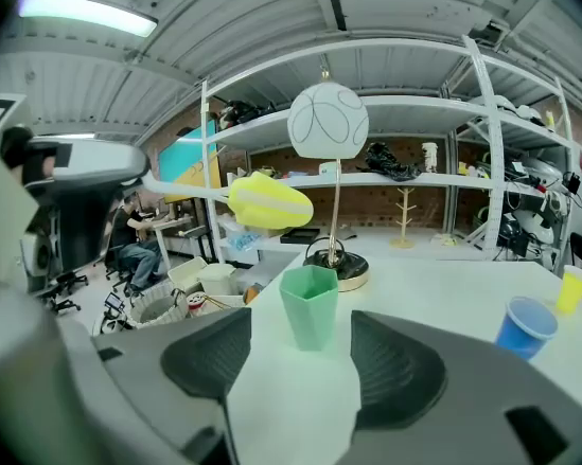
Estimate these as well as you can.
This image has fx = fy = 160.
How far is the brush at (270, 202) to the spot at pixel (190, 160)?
73.2in
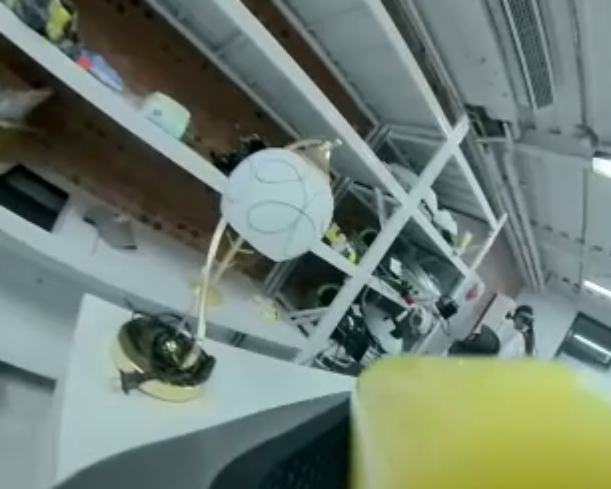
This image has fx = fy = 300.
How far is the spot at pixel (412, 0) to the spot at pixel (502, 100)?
36.0in
